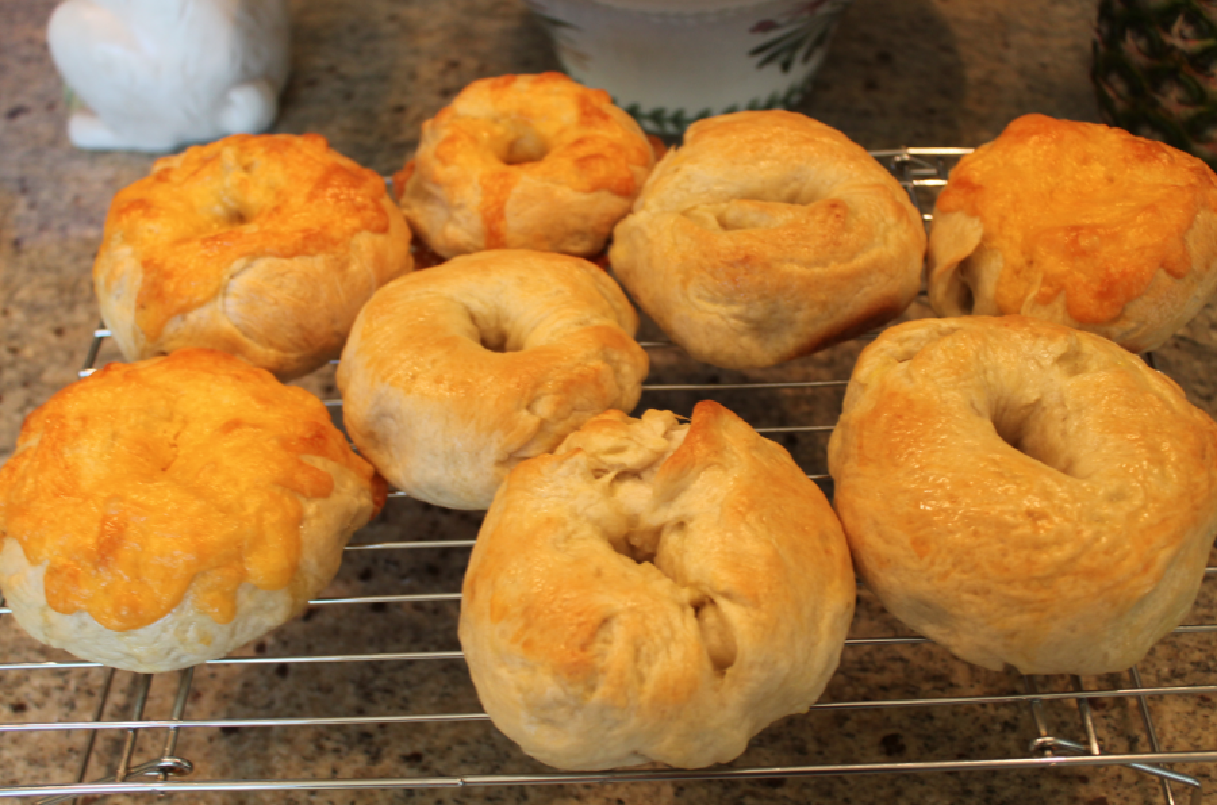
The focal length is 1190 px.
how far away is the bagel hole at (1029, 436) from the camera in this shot 35.8 cm.
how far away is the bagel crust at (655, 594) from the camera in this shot 31.6 cm.
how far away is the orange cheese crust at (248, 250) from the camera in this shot 39.1 cm.
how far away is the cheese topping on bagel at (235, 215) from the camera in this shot 42.4 cm.
